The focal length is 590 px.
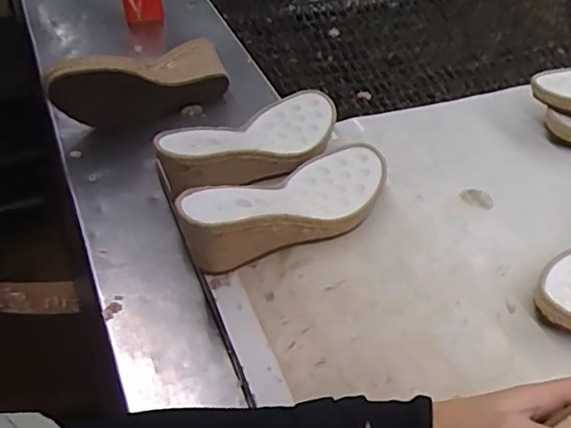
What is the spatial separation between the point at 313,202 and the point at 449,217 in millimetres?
135

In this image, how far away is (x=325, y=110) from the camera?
642 millimetres

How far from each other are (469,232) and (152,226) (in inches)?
11.86

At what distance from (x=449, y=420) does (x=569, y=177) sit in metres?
0.403

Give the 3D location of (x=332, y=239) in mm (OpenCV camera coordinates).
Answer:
(43, 24, 535)

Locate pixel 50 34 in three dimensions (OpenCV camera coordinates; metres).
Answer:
(-0.325, -0.249, 0.813)

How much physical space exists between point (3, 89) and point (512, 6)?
993 millimetres

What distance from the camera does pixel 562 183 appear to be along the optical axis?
0.623 m

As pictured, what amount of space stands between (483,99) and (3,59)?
966mm

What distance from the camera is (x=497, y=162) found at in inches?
25.18

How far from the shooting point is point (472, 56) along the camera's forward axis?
2.919 feet

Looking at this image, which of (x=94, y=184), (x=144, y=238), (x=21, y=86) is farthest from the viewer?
(x=21, y=86)

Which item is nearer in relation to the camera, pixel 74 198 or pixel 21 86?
pixel 74 198

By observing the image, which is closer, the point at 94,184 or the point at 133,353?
the point at 133,353

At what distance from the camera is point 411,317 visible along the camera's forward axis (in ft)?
1.560

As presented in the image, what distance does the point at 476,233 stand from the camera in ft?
1.818

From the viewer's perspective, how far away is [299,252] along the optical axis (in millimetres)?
522

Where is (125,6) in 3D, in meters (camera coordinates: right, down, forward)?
(-0.231, -0.299, 0.847)

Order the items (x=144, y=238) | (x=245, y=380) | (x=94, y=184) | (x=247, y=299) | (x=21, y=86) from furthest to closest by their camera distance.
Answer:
(x=21, y=86) > (x=94, y=184) > (x=144, y=238) > (x=247, y=299) > (x=245, y=380)

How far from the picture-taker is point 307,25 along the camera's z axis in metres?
0.908

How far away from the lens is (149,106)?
26.19 inches

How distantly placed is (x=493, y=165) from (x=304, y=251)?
250mm
